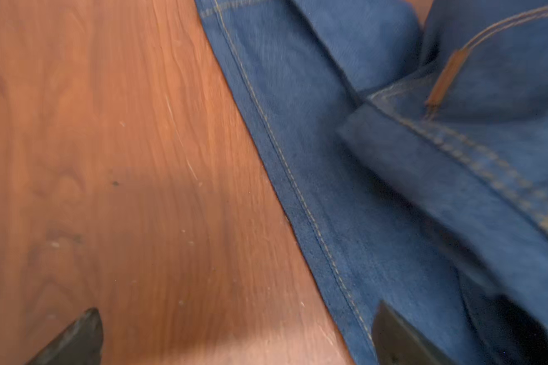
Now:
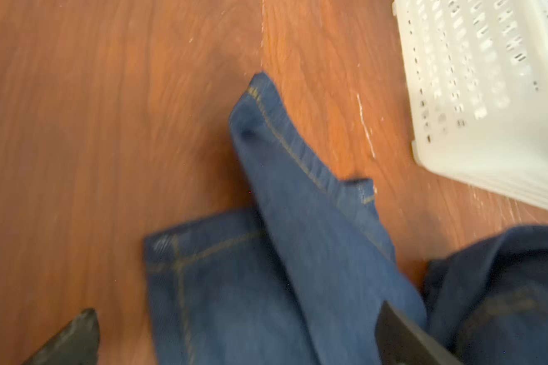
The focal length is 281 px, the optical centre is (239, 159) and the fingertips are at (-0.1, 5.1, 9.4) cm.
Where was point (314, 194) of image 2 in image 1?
out of view
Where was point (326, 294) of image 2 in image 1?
[322, 1]
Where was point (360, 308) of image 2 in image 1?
[354, 12]
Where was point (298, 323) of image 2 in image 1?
[313, 43]
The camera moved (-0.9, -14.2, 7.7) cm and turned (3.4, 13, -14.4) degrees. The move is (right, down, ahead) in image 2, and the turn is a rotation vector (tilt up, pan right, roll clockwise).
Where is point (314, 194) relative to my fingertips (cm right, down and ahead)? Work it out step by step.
Match in image 1: out of view, so can't triangulate
Depth by eye ≈ 15.8 cm
Right of the camera = (x - centre x) * depth / focal length = (314 - 239) * 15.8 / 281 = 4.2 cm
Down from the camera = (y - centre y) * depth / focal length = (194 - 159) * 15.8 / 281 = 2.0 cm
Offset = (right, down, depth) - fingertips = (4.2, 2.0, 15.8) - (-0.1, 5.1, 9.4) = (4.3, -3.1, 6.4) cm
Between the fingers? no
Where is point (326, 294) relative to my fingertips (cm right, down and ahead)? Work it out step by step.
Match in image 1: (322, 1)
Lens distortion: small, but non-square pixels can throw off triangulation
Depth by eye ≈ 14.4 cm
Right of the camera ≈ 4.5 cm
Down from the camera ≈ 6.5 cm
Offset = (right, down, depth) - fingertips = (4.5, 6.5, 14.4) - (-0.1, 5.1, 9.4) = (4.6, 1.4, 5.0) cm
Between the fingers? no
